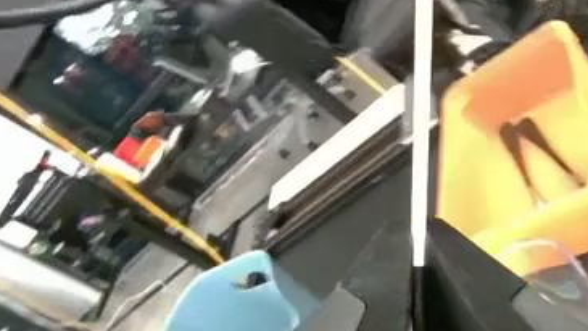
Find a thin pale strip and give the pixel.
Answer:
(422, 96)

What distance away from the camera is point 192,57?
10.546 ft

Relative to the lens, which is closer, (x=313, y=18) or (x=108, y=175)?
(x=313, y=18)

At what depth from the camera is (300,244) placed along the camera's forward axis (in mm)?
707

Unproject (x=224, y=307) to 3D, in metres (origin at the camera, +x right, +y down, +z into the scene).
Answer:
(-0.072, 0.152, 0.581)

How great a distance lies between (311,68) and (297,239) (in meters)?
0.552

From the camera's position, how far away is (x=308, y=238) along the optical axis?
27.53 inches

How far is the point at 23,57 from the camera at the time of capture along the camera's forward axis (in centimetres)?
330.3

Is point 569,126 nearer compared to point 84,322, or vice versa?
point 569,126

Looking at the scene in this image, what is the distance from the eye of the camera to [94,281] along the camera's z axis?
4.670 m

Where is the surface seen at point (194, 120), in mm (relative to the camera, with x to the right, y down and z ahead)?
(-410, -191, 2253)

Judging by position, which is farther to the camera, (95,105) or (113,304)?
(113,304)

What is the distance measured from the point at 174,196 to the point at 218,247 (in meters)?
0.951

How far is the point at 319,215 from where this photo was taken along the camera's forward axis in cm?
69.6

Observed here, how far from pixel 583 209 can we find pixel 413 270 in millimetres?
278

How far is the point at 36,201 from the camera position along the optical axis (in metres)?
2.421

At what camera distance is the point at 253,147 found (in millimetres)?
3916

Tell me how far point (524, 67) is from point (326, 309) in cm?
43.9
